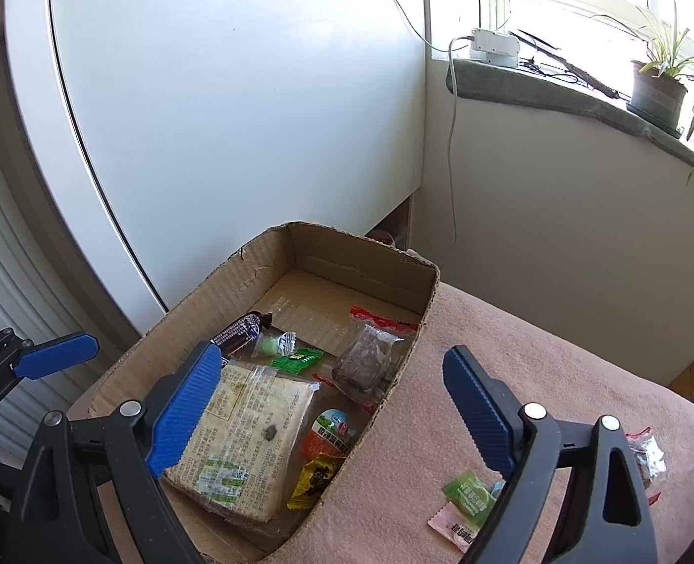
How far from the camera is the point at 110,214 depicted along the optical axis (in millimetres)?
202

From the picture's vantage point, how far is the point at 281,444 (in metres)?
0.167

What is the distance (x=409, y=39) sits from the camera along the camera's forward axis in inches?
16.85

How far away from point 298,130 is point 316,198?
111mm

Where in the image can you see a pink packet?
(452, 528)

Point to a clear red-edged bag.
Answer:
(645,456)

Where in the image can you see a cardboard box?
(422, 305)

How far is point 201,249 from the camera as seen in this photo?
0.305 meters

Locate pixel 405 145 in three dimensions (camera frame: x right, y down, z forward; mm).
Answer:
(125, -278, 577)

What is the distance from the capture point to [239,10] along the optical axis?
0.642 feet

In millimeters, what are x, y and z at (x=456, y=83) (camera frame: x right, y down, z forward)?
(229, -395, 493)

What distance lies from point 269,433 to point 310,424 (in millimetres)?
28

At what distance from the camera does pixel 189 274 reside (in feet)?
0.995

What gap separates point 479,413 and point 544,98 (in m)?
0.599

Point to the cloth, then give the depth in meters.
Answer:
(551,372), 0.225 meters

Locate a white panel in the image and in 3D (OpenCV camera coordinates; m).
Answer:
(229, 99), at (-0.116, -0.181, 0.249)

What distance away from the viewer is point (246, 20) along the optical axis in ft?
0.686

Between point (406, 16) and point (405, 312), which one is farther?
point (406, 16)

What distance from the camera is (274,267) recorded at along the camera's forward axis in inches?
12.20

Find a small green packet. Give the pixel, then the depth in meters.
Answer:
(297,360), 0.230 meters

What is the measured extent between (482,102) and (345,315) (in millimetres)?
518

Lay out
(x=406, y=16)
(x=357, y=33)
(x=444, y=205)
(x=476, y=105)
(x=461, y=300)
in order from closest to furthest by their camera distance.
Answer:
(x=461, y=300) → (x=357, y=33) → (x=406, y=16) → (x=476, y=105) → (x=444, y=205)

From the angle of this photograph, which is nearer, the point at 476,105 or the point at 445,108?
the point at 476,105
